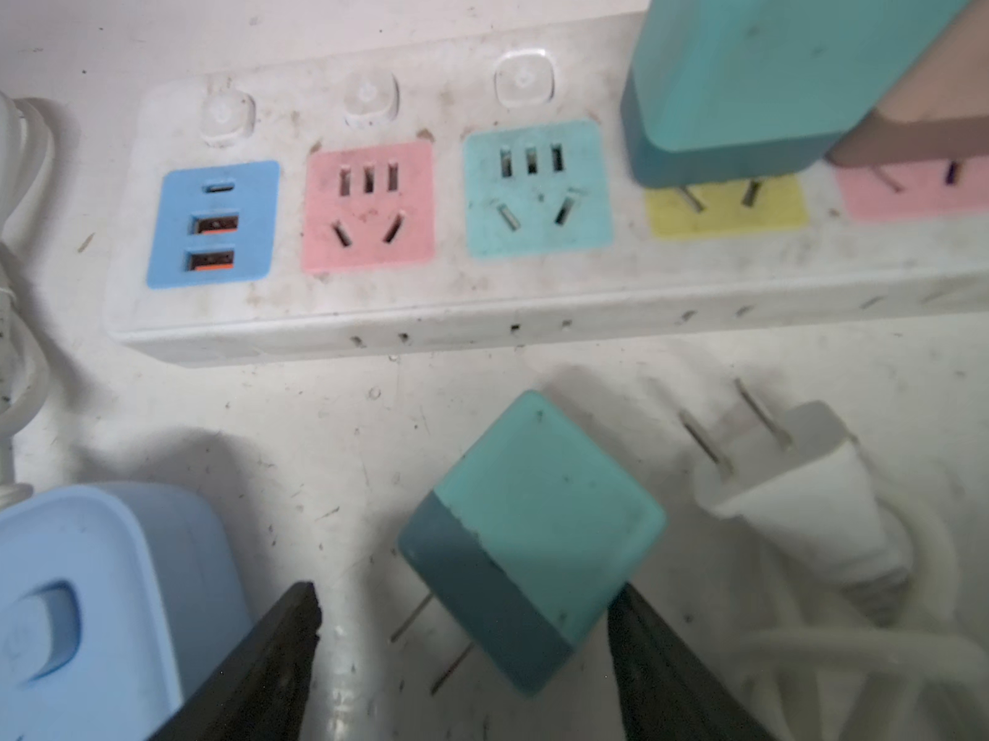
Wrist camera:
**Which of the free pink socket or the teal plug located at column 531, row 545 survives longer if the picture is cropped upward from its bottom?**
the free pink socket

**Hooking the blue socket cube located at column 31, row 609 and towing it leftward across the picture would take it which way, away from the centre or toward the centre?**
away from the centre

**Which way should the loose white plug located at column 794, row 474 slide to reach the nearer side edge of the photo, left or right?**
right

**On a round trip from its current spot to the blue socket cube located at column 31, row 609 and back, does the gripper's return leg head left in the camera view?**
no

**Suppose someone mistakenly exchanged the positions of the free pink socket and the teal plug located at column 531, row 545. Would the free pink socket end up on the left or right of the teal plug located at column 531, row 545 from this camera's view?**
right

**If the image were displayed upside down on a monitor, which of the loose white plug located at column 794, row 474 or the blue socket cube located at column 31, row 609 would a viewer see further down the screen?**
the loose white plug

